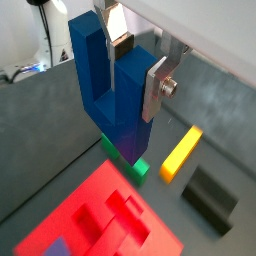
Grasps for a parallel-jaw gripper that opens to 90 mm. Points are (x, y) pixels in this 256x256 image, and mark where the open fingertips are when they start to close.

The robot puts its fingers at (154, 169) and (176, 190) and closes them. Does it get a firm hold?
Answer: No

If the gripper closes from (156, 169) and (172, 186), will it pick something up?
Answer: No

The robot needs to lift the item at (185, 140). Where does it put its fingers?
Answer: [[173, 147], [188, 162]]

